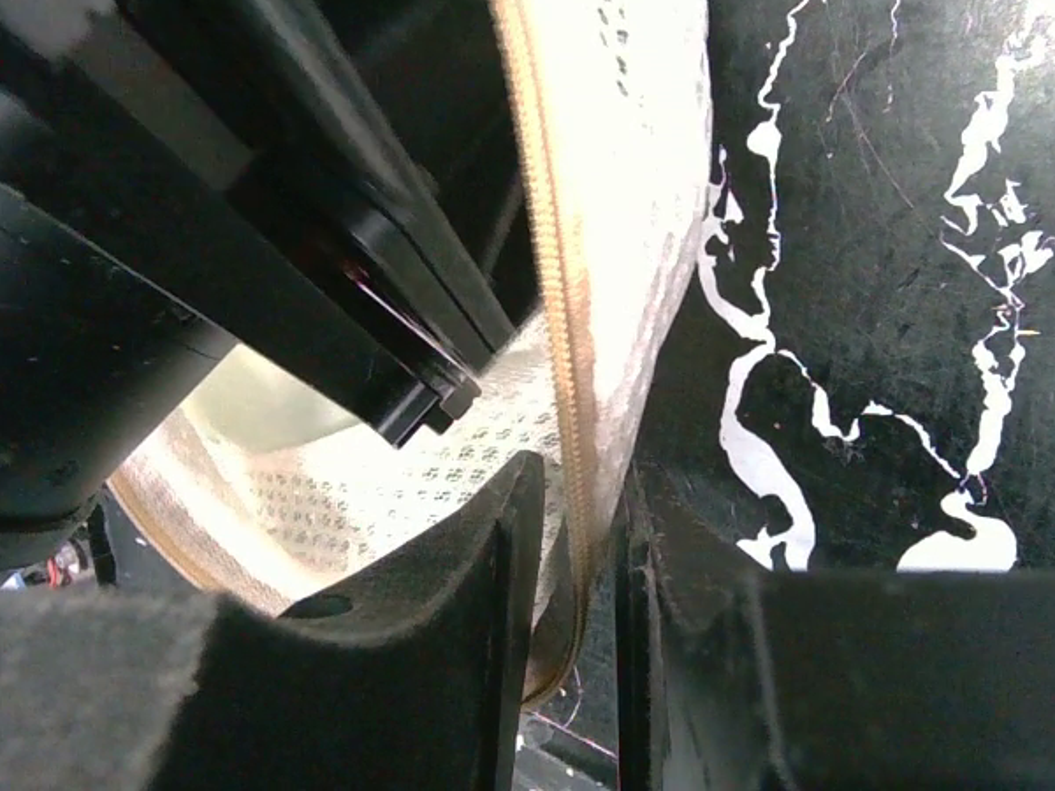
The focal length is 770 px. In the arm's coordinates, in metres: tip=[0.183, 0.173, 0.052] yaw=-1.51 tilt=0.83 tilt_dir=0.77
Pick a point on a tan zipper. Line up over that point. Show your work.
Tan zipper: pixel (556, 220)
Going straight down, the gripper lands at: (676, 411)
Error right in the picture ~ 0.024 m, ignoring height (the point only appears left of the landing spot because of the viewpoint)
Error up in the picture ~ 0.050 m
Picture right, in the arm's axes = (cos(yaw), sin(yaw)) = (cos(-1.51), sin(-1.51)) = (0.061, -0.998)
Picture up, in the arm's axes = (-sin(yaw), cos(yaw)) = (0.998, 0.061)
Move = error right * picture right + error up * picture up = 0.024 * (0.061, -0.998) + 0.050 * (0.998, 0.061) = (0.051, -0.021) m
New position = tip + move = (0.183, 0.173) + (0.051, -0.021) = (0.234, 0.152) m
Length of the move = sqrt(0.051**2 + (-0.021)**2) = 0.055 m
Already lined up (within 0.02 m)? 0.055 >= 0.02, so no
